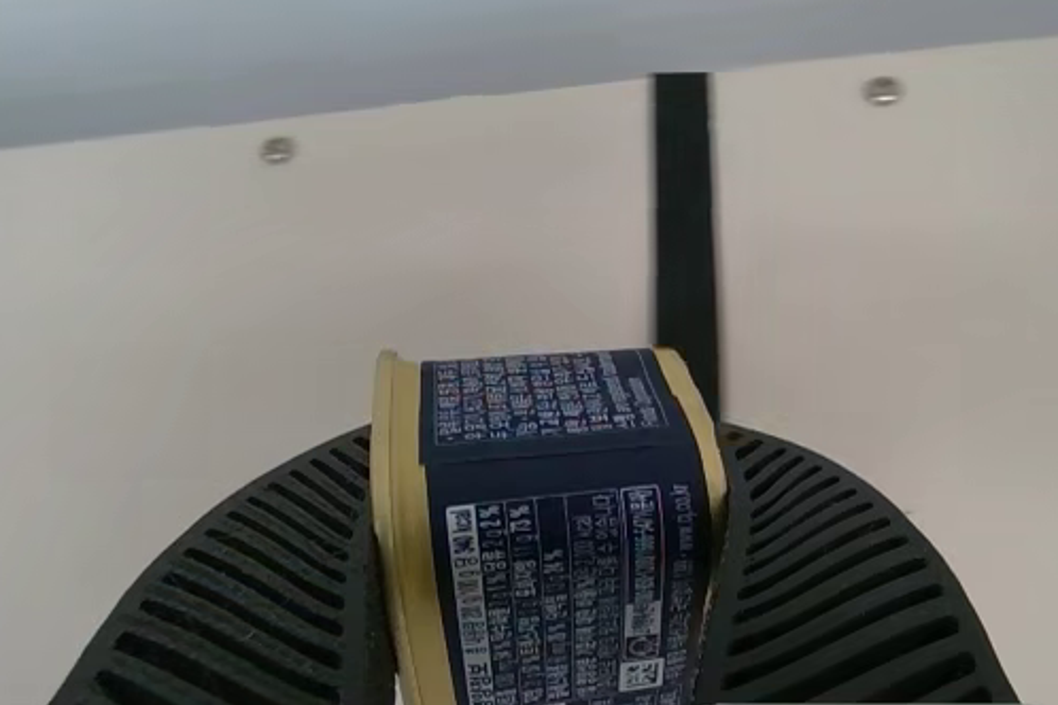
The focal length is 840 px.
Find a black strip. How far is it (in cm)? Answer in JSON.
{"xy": [687, 255], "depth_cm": 31.0}
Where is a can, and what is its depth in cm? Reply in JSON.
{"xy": [549, 487], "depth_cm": 10.3}
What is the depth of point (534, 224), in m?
0.327
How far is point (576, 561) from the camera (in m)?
0.105
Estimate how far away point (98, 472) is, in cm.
31.7
